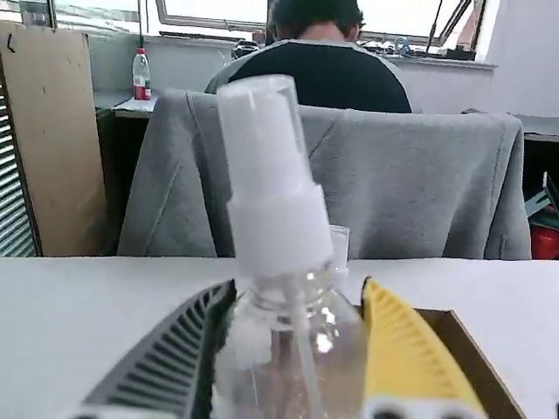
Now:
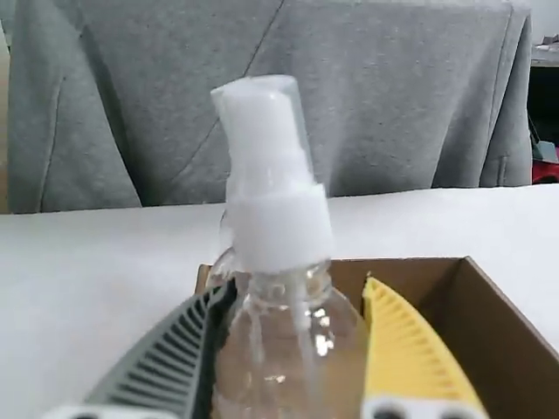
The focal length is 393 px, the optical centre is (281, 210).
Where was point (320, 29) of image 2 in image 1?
[358, 141]
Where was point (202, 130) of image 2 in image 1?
hidden
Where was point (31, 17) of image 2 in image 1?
[163, 127]
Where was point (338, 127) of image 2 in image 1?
[369, 207]
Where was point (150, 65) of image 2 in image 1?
hidden
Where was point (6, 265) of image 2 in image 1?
[133, 294]
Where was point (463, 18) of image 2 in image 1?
[464, 135]
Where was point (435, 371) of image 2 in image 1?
on the gripper
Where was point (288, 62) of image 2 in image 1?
[334, 162]
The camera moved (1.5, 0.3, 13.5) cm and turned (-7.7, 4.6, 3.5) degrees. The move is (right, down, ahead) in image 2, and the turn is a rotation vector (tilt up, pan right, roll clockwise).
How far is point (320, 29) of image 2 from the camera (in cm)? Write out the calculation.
In image 1: (358, 141)
Lens distortion: small
Corrected for the turn = (358, 141) rotated by (7.7, -4.6, -3.5) degrees = (322, 82)
Disparity in y = 82 − 29 = 53 px
Pixels from centre = 82 − 210 = -128 px
Depth = (focal length × move down − pixels from centre × move ahead) ÷ disparity = (393 × 0.3 − (-128) × 13.5) ÷ 53 = (117.9 − (-1728)) ÷ 53 = 1845.9 ÷ 53 = 34.8 cm
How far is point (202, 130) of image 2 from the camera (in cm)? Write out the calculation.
In image 1: hidden, so can't triangulate
Depth by eye ≈ 39.2 cm
